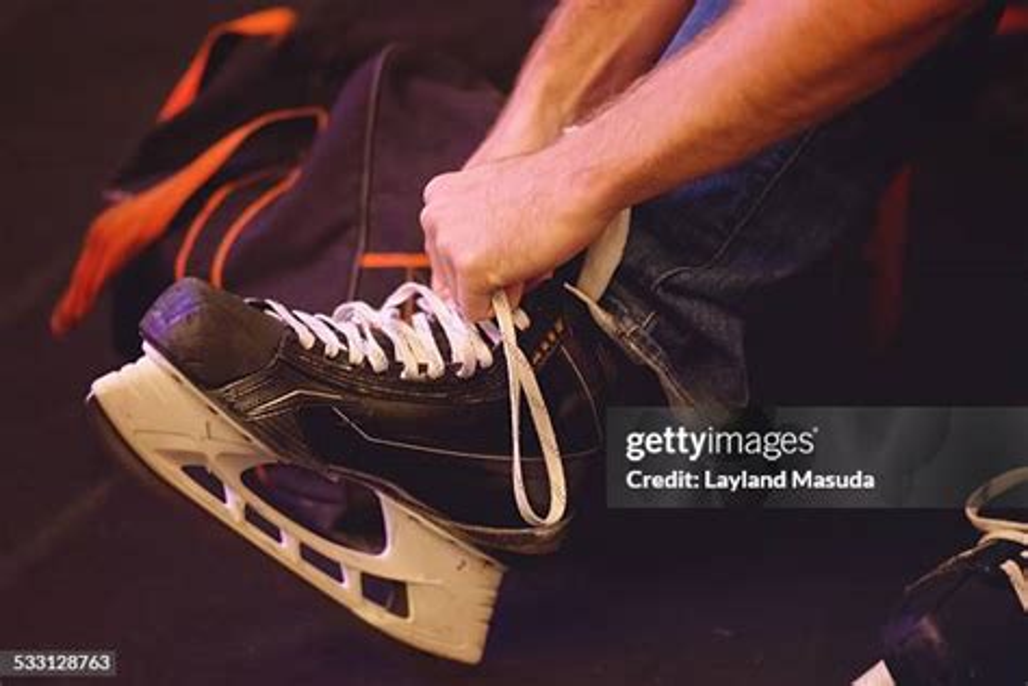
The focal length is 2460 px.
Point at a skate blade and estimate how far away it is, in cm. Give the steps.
Position in the image: (354, 578)
Edge pixels: (94, 387), (484, 634)
Size in pixels = sqrt((484 - 94)^2 + (634 - 387)^2) = 462 px
Actual size: about 29.1 cm
Depth = focal length * actual size / size in pixels = 2460 * 29.1 / 462 = 154.9 cm
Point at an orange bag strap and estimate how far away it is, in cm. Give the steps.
Position in the image: (150, 218)
Edge pixels: (50, 315), (319, 107)
Size in pixels = sqrt((319 - 50)^2 + (315 - 107)^2) = 340 px
Actual size: about 25.6 cm
Depth = focal length * actual size / size in pixels = 2460 * 25.6 / 340 = 185.2 cm
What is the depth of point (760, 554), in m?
1.614
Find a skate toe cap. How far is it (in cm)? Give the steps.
Position in the image: (211, 333)
Edge pixels: (146, 313), (276, 352)
Size in pixels = sqrt((276 - 146)^2 + (352 - 313)^2) = 136 px
Actual size: about 8.1 cm
Depth = focal length * actual size / size in pixels = 2460 * 8.1 / 136 = 146.5 cm
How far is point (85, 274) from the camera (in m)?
1.878
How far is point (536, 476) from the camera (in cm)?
154.3
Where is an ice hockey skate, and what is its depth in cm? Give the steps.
Position in the image: (369, 441)
Edge pixels: (96, 385), (577, 480)
Size in pixels = sqrt((577 - 96)^2 + (480 - 385)^2) = 490 px
Actual size: about 30.5 cm
Depth = focal length * actual size / size in pixels = 2460 * 30.5 / 490 = 153.1 cm
